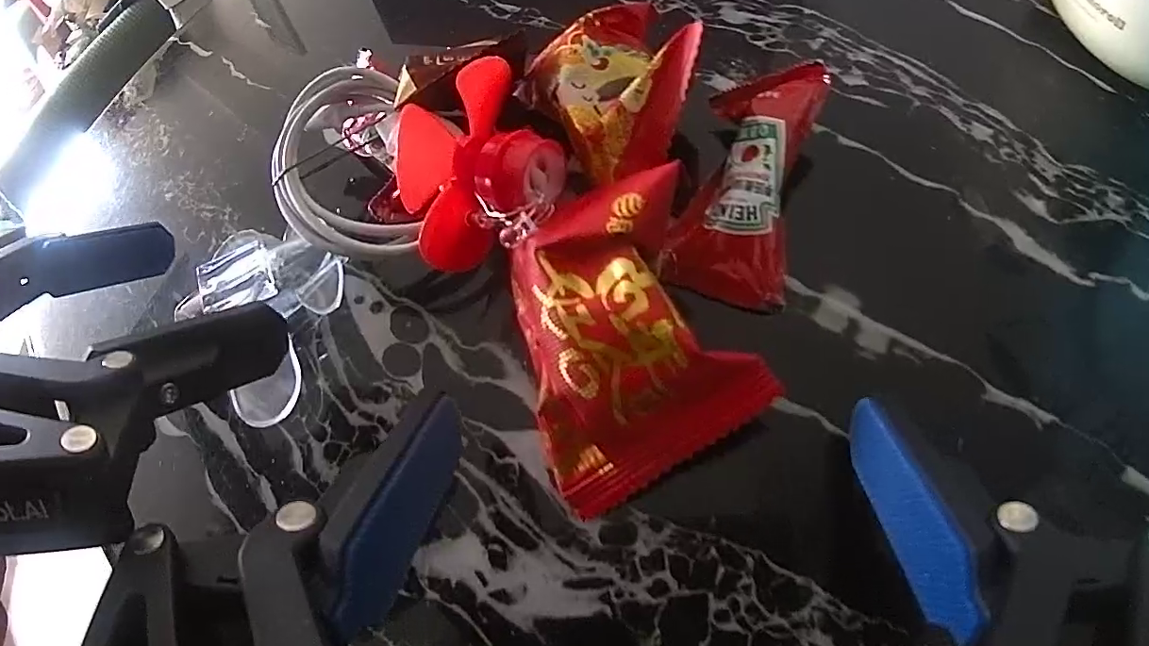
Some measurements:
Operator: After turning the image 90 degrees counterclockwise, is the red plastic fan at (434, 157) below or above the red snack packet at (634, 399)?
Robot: Below.
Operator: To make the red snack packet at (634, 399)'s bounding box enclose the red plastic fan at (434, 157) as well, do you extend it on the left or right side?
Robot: Left.
